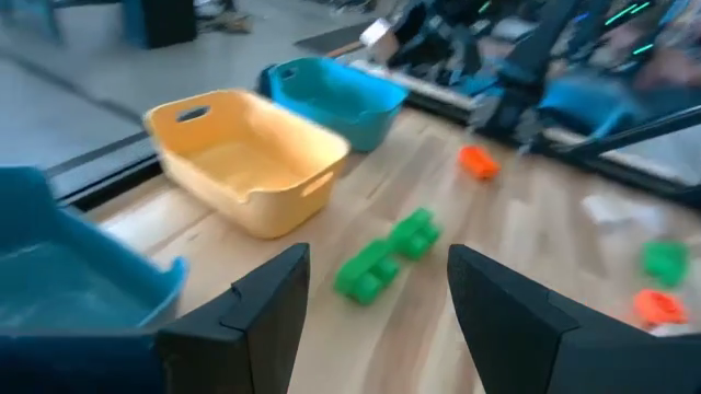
<question>From this photo, how wide is the bright green block at (414, 234)?</question>
<answer>The bright green block at (414, 234): about 0.059 m.</answer>
<question>From this photo, how wide is the orange block at (478, 163)?</question>
<answer>The orange block at (478, 163): about 0.069 m.</answer>
<question>Camera-wise, the dark teal bin at (342, 97) or the bright green block at (414, 234), which is closer?</question>
<answer>The bright green block is in front.</answer>
